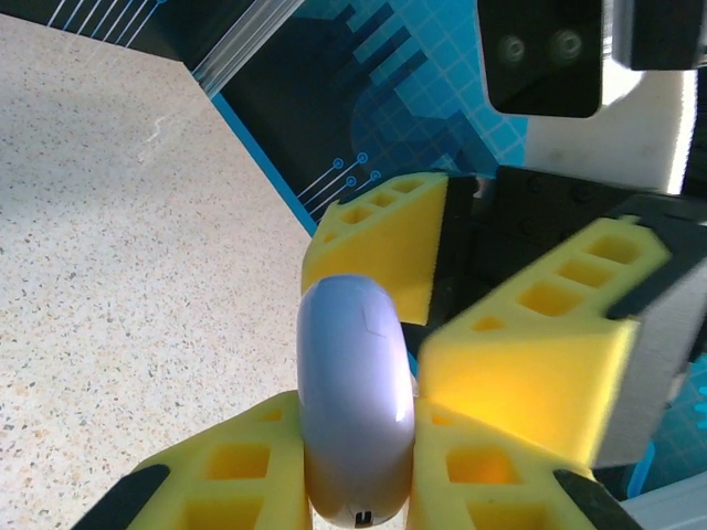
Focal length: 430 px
Q: distance from camera to pixel (211, 148), in cm?
A: 60.3
Q: Which is closest to the camera between pixel (77, 199) and the lavender case @ (354, 410)?
A: lavender case @ (354, 410)
Q: closer to camera: pixel (73, 155) or pixel (411, 257)?
A: pixel (411, 257)
